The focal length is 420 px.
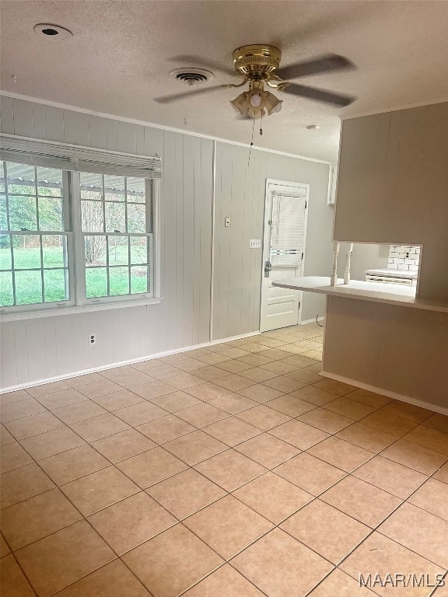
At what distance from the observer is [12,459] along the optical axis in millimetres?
2586

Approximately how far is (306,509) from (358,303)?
7.31 ft

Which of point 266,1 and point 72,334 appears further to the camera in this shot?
point 72,334

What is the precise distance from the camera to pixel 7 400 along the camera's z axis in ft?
11.2

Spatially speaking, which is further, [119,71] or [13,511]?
[119,71]

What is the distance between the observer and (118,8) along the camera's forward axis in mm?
1988

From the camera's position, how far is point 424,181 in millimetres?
3359

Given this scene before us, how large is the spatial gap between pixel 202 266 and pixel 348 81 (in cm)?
259

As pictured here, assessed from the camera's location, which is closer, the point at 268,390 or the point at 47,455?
the point at 47,455

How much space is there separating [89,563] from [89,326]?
8.21ft

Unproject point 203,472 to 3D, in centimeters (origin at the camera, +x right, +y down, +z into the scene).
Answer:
(-12, 105, 251)

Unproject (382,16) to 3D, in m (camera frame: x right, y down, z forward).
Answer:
(0.76, -1.35, 1.99)

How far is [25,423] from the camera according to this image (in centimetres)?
306

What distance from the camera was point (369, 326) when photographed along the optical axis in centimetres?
388

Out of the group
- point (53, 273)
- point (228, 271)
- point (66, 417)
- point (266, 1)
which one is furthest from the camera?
point (228, 271)

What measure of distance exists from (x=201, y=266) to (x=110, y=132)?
173 cm

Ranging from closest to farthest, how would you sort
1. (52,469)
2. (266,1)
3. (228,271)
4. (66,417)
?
1. (266,1)
2. (52,469)
3. (66,417)
4. (228,271)

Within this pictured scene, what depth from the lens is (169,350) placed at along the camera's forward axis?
4.76 metres

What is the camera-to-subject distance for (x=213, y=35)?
2.22 meters

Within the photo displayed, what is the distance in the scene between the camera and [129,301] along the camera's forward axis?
14.0 ft

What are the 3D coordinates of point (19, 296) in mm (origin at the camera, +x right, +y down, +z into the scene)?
(-1764, -17, 3592)

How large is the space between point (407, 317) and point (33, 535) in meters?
3.12

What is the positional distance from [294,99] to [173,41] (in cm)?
122
